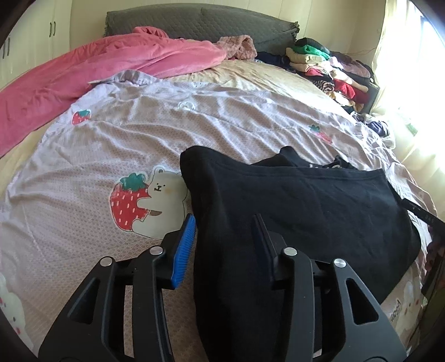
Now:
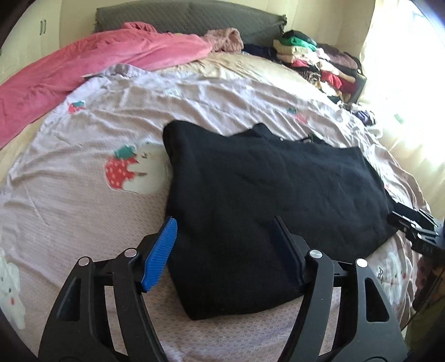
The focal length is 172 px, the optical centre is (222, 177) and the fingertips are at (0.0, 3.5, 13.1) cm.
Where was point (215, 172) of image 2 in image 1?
[246, 216]
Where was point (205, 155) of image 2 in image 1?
[233, 192]
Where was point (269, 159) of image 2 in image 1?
[302, 195]
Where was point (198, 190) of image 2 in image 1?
[227, 240]
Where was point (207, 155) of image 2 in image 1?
[236, 192]
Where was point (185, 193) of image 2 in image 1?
[211, 244]
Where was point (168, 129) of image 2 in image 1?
[190, 159]
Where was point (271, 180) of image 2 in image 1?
[307, 223]
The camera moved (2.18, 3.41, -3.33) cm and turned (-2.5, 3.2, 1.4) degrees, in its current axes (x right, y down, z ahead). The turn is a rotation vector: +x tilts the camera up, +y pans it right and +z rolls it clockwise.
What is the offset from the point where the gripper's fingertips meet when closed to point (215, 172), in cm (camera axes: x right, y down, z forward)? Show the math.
Same point in image 1: (246, 216)
Lens distortion: small
With the camera's turn undone = (246, 216) rotated by (2.5, -3.2, -1.4) degrees = (237, 207)
Parallax in y = 207 - 172 = 35 px
Pixels from centre = 207 - 177 = 30 px
Depth = (focal length * move down - pixels from centre * move ahead) / parallax = (172 * 3.41 - 30 * (-3.33)) / 35 = (586.52 - (-99.9)) / 35 = 686.42 / 35 = 19.6 cm
Right of the camera = (x - centre x) * depth / focal length = (215 - 222) * 19.6 / 172 = -0.8 cm
Down from the camera = (y - centre y) * depth / focal length = (172 - 177) * 19.6 / 172 = -0.6 cm
From the fingertips = (right, down, depth) - fingertips = (-0.8, -0.6, 19.6) - (0.0, 3.5, 13.1) = (-0.8, -4.1, 6.5) cm
If I closed now, would that point be between the fingertips? no
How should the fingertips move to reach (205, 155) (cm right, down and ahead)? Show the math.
Same point in image 1: (233, 192)
Lens distortion: small
With the camera's turn undone = (233, 192) rotated by (2.5, -3.2, -1.4) degrees = (224, 184)
Parallax in y = 184 - 155 = 29 px
Pixels from centre = 184 - 177 = 7 px
Depth = (focal length * move down - pixels from centre * move ahead) / parallax = (172 * 3.41 - 7 * (-3.33)) / 29 = (586.52 - (-23.31)) / 29 = 609.83 / 29 = 21.0 cm
Right of the camera = (x - centre x) * depth / focal length = (205 - 222) * 21.0 / 172 = -2.1 cm
Down from the camera = (y - centre y) * depth / focal length = (155 - 177) * 21.0 / 172 = -2.7 cm
From the fingertips = (right, down, depth) - fingertips = (-2.1, -2.7, 21.0) - (0.0, 3.5, 13.1) = (-2.1, -6.2, 7.9) cm
If I closed now, would that point be between the fingertips? no
